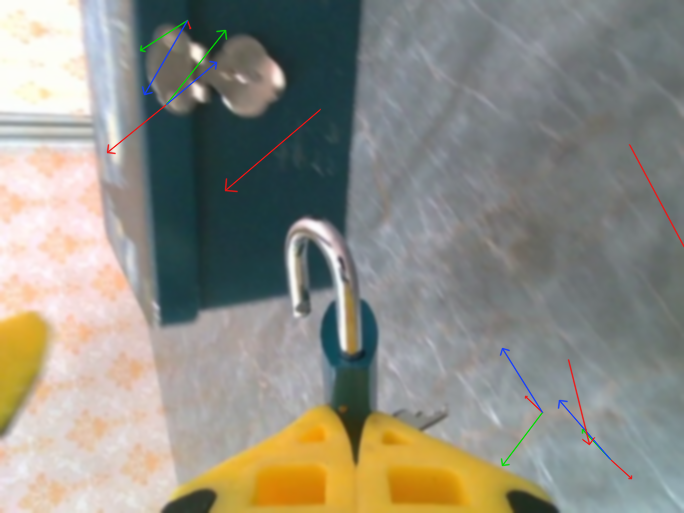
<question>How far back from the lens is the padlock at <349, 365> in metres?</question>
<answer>Roughly 0.087 metres.</answer>
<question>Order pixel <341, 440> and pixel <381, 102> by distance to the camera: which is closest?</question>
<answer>Pixel <341, 440>.</answer>
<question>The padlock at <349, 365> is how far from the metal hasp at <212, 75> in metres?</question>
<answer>Roughly 0.103 metres.</answer>
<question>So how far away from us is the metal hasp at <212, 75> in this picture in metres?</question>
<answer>Roughly 0.144 metres.</answer>
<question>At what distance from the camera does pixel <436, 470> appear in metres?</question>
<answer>Roughly 0.071 metres.</answer>
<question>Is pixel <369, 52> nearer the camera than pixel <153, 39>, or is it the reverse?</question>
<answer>Pixel <153, 39>.</answer>
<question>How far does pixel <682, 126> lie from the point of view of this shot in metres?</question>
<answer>Roughly 0.084 metres.</answer>
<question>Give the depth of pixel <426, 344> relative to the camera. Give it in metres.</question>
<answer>Roughly 0.156 metres.</answer>
